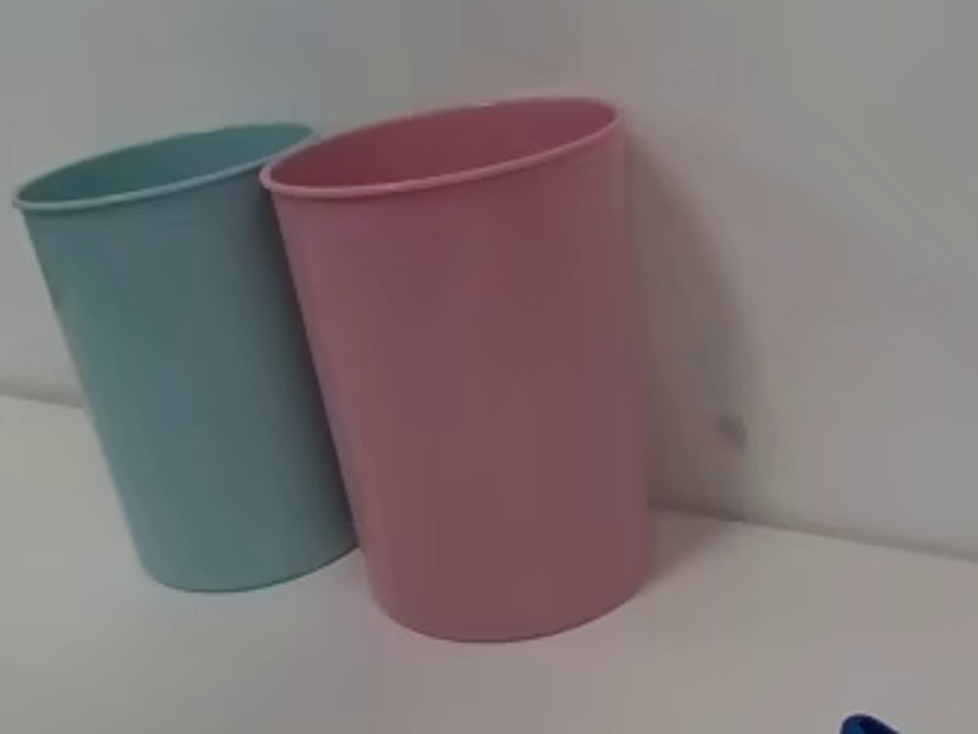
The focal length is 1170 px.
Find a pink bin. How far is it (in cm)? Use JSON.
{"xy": [472, 325], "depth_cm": 47.5}
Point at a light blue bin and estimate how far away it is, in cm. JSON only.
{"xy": [175, 299], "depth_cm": 55.6}
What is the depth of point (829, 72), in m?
0.488
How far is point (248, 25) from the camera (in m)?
0.668
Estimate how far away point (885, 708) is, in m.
0.456
